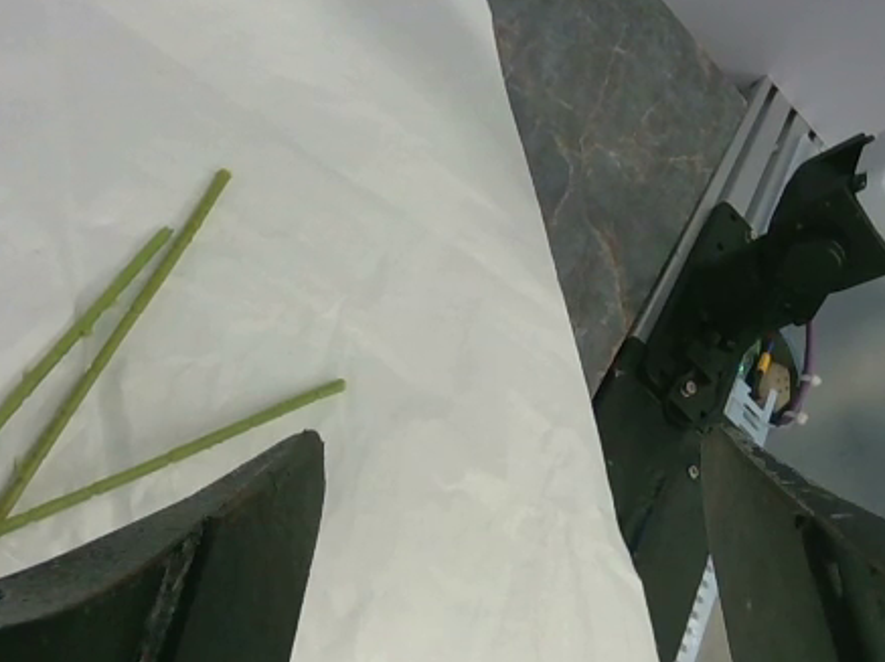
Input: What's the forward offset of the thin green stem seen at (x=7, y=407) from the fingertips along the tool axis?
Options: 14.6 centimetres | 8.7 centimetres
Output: 8.7 centimetres
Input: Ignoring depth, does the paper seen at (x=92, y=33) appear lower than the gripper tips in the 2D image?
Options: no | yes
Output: no
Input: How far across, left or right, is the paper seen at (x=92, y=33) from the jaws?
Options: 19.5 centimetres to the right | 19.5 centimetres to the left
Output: 19.5 centimetres to the left
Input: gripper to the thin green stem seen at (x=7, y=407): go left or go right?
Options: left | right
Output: left
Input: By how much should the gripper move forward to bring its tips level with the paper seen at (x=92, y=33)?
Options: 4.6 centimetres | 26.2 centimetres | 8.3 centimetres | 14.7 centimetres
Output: 26.2 centimetres
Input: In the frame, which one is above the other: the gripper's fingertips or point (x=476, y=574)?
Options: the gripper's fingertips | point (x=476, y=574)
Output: the gripper's fingertips
